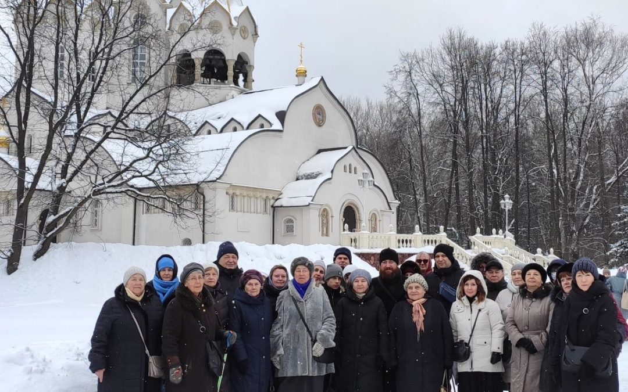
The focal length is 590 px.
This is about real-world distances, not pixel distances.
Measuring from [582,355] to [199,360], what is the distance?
336cm

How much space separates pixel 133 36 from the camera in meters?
18.8

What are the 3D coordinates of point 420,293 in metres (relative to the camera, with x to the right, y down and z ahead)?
(1.06, 0.97, 5.83)

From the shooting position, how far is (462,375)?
5.91m

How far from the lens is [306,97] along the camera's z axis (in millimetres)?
27344

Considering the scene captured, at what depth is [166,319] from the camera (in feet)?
17.0

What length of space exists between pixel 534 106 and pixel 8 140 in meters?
31.0

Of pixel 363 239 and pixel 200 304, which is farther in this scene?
pixel 363 239

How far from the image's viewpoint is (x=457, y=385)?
6.06 meters

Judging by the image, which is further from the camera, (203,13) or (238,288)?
(203,13)

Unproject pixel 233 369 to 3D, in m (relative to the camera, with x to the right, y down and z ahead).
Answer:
(-0.80, 1.72, 5.82)

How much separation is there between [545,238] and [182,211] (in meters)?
30.5

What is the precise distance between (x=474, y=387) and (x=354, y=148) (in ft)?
69.2

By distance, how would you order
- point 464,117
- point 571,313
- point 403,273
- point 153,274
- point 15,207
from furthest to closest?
point 464,117 > point 15,207 > point 153,274 > point 403,273 > point 571,313

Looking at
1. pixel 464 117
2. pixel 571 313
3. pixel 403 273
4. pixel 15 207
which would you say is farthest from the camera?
pixel 464 117

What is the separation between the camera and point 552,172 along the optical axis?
32.8m

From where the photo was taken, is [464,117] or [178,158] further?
[464,117]

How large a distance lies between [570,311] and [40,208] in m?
19.0

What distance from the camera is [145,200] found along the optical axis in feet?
57.1

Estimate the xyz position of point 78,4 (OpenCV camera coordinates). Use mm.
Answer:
(-7252, -5884, 18141)

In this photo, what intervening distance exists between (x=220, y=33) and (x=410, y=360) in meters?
26.6

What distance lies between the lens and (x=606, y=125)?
35156 millimetres

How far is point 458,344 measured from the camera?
5766 mm
